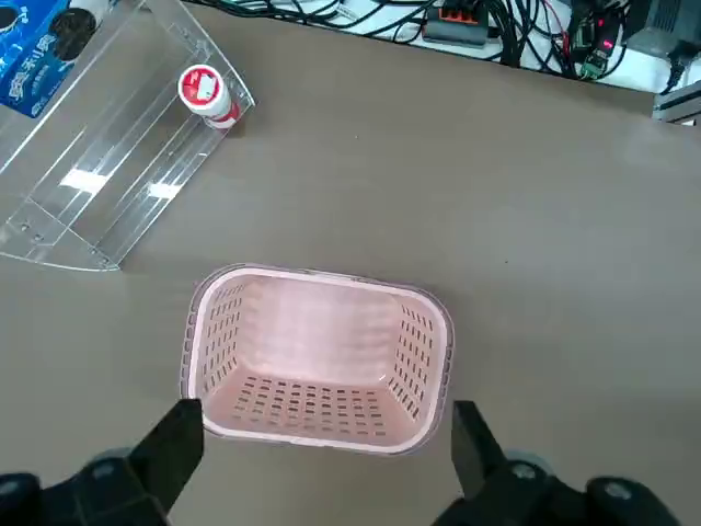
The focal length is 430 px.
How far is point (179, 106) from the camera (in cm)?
60.9
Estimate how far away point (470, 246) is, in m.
0.663
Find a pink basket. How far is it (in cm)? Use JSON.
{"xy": [300, 356], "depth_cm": 64.8}
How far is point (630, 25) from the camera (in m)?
0.650
